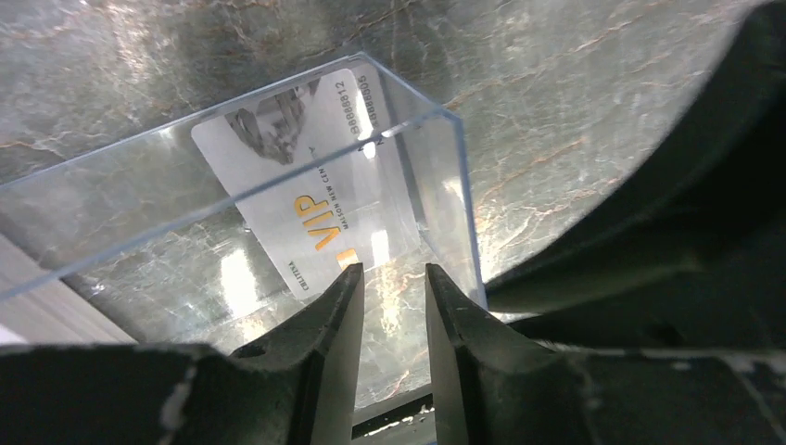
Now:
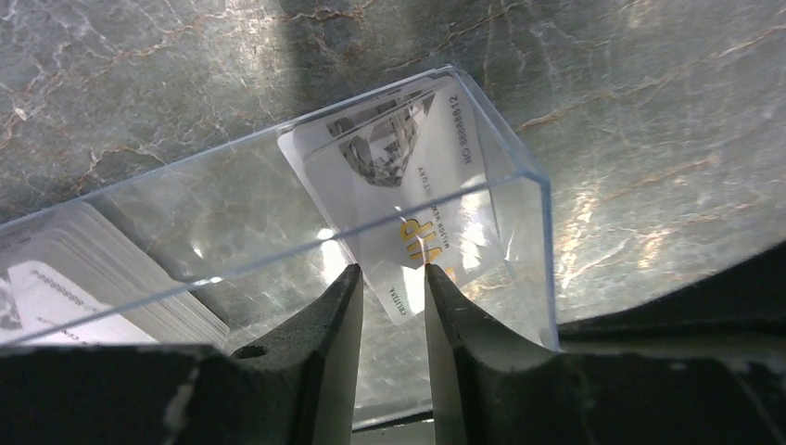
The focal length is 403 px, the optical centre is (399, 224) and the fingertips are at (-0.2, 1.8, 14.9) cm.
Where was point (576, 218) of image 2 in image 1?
[486, 199]
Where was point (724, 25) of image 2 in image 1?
[575, 25]
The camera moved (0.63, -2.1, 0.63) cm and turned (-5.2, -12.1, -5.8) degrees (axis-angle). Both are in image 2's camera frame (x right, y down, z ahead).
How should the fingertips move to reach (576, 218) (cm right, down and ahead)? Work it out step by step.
Same point in image 1: (486, 199)
Lens distortion: small
With the camera's turn undone = (486, 199) rotated by (5.2, 12.1, 5.8) degrees = (586, 173)
Parallax in y = 173 - 218 = -45 px
Pixels from centre = 173 - 224 = -51 px
Depth = (focal length · move down - pixels from centre · move ahead) / parallax = (403 · (-2.1) - (-51) · 0.63) / (-45) = (-846.3 - (-32.13)) / (-45) = -814.17 / (-45) = 18.1 cm
Right of the camera = (x - centre x) · depth / focal length = (576 - 399) · 18.1 / 403 = 7.9 cm
Down from the camera = (y - centre y) · depth / focal length = (218 - 224) · 18.1 / 403 = -0.3 cm
Offset = (right, down, depth) - fingertips = (7.9, -0.3, 18.1) - (-0.2, 1.8, 14.9) = (8.1, -2.1, 3.2) cm
Is that point where the fingertips would close? no
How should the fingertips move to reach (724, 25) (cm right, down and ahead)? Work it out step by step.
Same point in image 1: (575, 25)
Lens distortion: small
With the camera's turn undone = (575, 25) rotated by (5.2, 12.1, 5.8) degrees = (729, -27)
Parallax in y = -27 - 25 = -52 px
Pixels from centre = -27 - 224 = -251 px
Depth = (focal length · move down - pixels from centre · move ahead) / parallax = (403 · (-2.1) - (-251) · 0.63) / (-52) = (-846.3 - (-158.13)) / (-52) = -688.17 / (-52) = 13.2 cm
Right of the camera ≈ 10.8 cm
Down from the camera ≈ -6.6 cm
Offset = (right, down, depth) - fingertips = (10.8, -6.6, 13.2) - (-0.2, 1.8, 14.9) = (11.0, -8.4, -1.7) cm
Is that point where the fingertips would close? no
